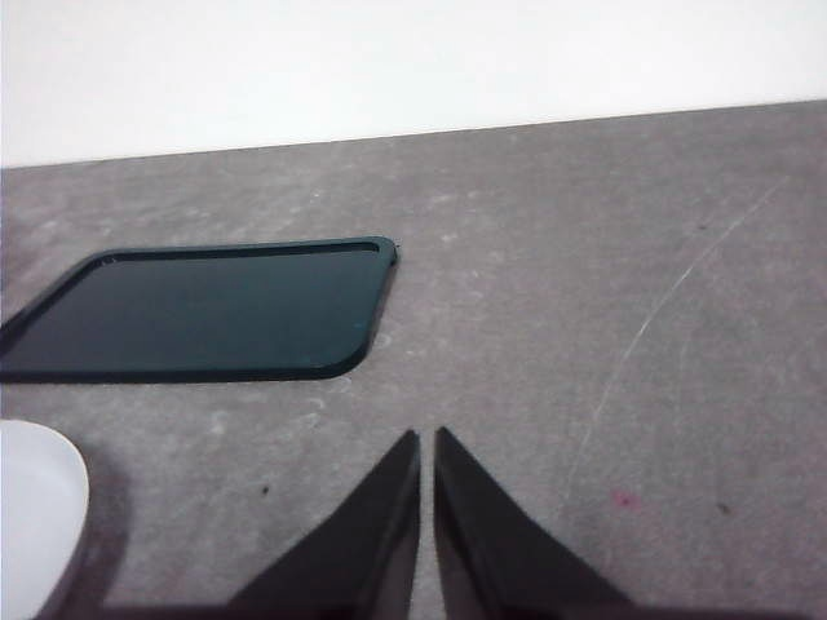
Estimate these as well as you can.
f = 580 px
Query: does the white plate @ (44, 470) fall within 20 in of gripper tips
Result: yes
